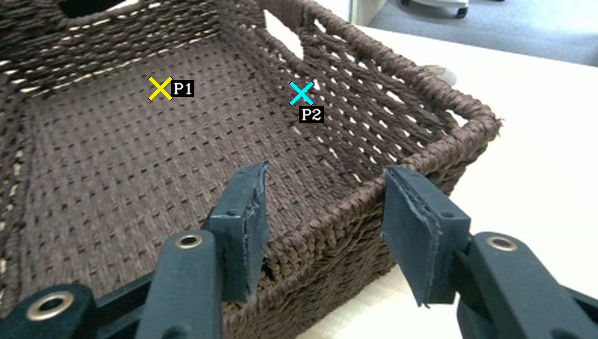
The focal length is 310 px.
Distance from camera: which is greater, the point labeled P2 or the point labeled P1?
The more distant is the point labeled P1.
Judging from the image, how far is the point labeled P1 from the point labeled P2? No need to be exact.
My estimate is 7 in.
